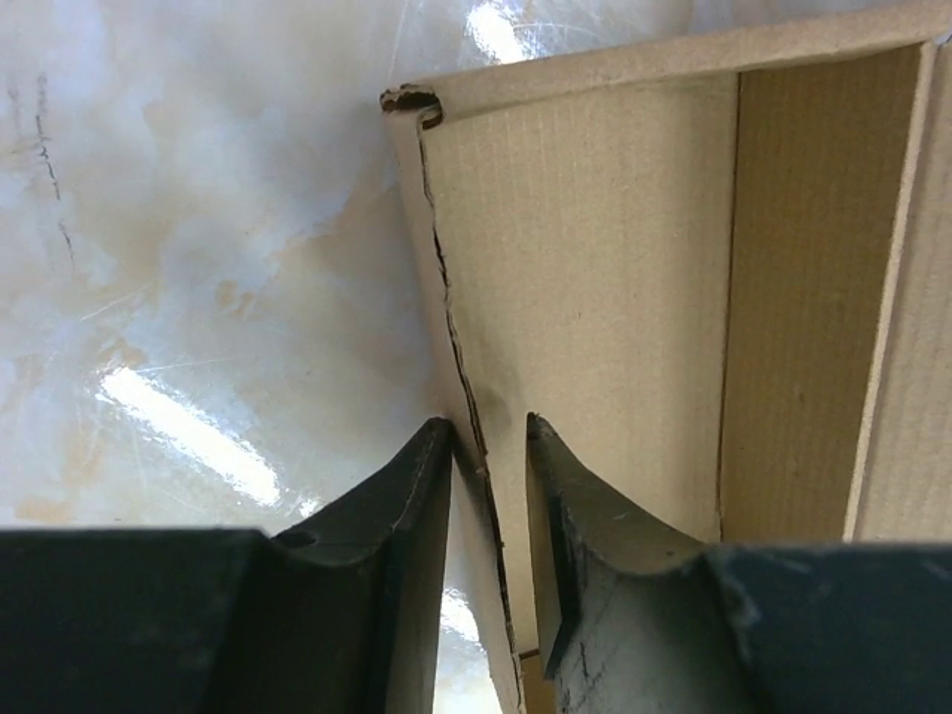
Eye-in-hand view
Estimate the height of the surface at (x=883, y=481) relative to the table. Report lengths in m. 0.05
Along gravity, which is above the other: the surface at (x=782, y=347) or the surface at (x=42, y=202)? surface at (x=782, y=347)
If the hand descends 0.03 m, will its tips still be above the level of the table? No
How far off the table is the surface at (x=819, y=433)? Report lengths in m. 0.04
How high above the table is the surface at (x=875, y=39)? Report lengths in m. 0.05
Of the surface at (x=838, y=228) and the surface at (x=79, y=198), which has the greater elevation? surface at (x=838, y=228)
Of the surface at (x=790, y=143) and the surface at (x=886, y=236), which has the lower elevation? surface at (x=790, y=143)
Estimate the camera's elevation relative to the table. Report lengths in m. 0.14
